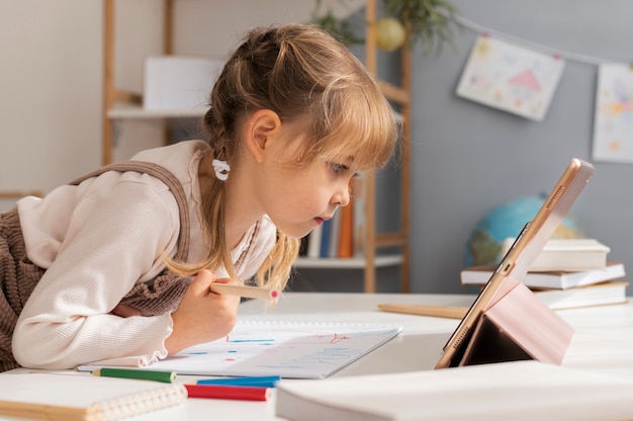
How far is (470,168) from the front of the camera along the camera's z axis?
2840 millimetres

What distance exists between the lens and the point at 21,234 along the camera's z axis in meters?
0.95

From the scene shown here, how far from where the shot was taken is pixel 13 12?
237 cm

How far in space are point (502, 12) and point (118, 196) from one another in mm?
2223

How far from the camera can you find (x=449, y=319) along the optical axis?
1062 mm

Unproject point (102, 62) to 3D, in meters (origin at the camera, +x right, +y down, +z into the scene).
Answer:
(-0.68, -0.47, 2.66)

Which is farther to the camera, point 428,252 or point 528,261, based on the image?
point 428,252

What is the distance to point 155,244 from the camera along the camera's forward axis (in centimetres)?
83

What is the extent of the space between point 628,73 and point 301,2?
42.0 inches

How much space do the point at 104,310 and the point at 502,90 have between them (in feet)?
7.22

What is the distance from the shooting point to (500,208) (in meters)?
2.63

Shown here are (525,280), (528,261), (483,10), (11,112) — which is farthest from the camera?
(483,10)

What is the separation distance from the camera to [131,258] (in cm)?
80

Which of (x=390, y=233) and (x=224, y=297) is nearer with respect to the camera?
(x=224, y=297)

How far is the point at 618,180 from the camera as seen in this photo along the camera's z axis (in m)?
2.69

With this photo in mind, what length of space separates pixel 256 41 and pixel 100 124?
1.81 metres

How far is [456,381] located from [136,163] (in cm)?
54

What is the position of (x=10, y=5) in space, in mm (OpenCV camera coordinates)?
(-862, -577, 2357)

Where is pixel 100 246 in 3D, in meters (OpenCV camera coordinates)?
(-0.20, 0.03, 0.79)

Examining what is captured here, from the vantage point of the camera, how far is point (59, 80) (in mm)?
2531

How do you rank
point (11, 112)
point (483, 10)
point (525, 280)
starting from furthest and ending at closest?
point (483, 10) > point (11, 112) > point (525, 280)

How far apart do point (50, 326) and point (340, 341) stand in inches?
11.2

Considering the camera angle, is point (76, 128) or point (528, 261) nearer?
point (528, 261)
